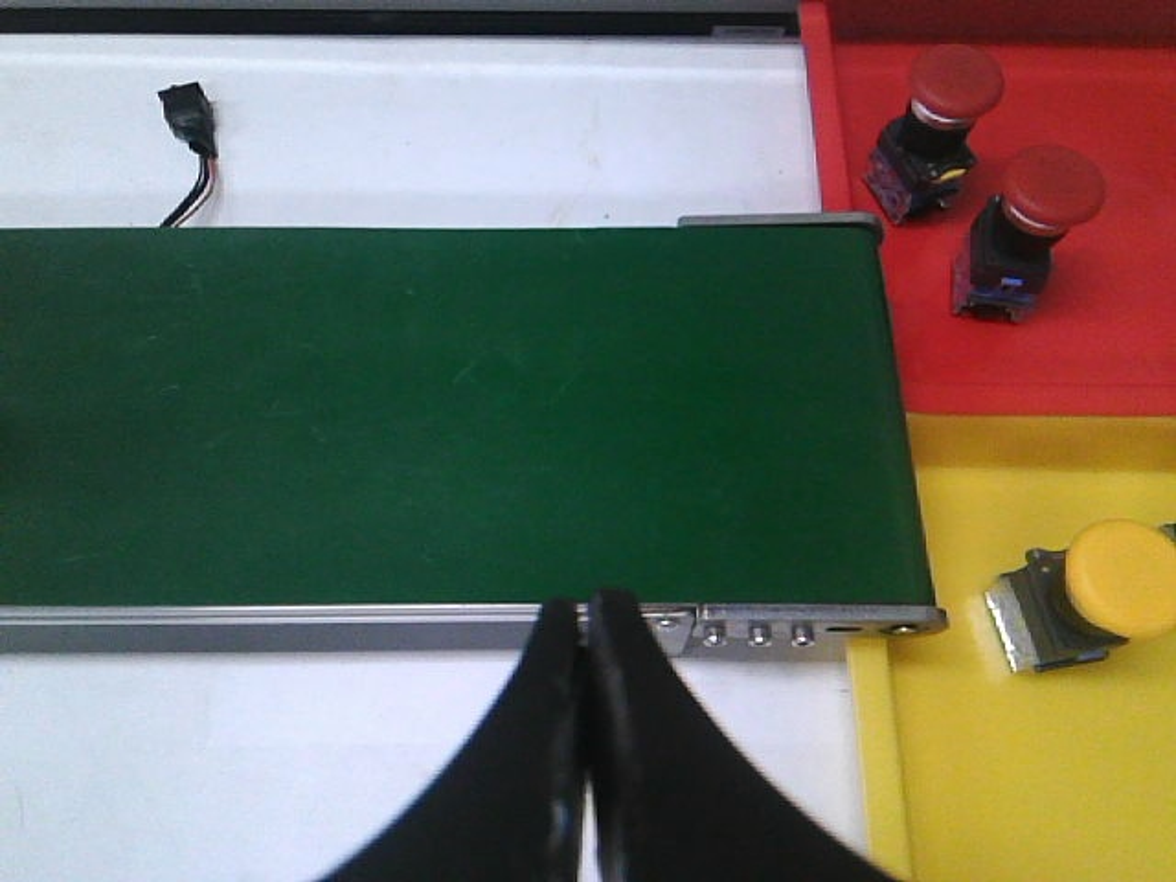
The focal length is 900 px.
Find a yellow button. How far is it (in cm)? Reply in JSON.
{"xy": [1094, 588], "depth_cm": 28.4}
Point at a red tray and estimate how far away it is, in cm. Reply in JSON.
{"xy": [1085, 313], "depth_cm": 41.1}
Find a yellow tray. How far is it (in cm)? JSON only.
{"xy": [1029, 772], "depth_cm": 33.0}
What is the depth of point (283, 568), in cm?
30.1
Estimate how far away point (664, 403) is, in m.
0.324
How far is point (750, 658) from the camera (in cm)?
35.4
